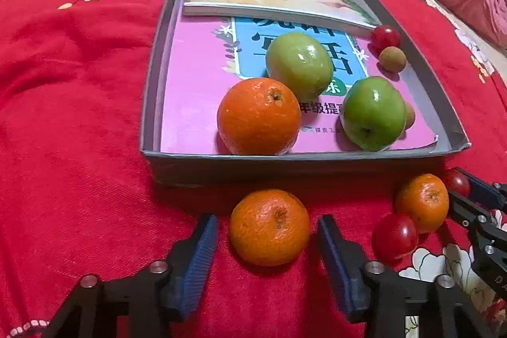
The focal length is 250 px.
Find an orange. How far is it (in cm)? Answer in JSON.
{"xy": [269, 232], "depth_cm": 10.1}
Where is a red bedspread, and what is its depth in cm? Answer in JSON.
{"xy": [71, 72], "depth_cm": 13.8}
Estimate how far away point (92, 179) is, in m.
0.105
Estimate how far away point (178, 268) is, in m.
0.076
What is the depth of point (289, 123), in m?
0.110
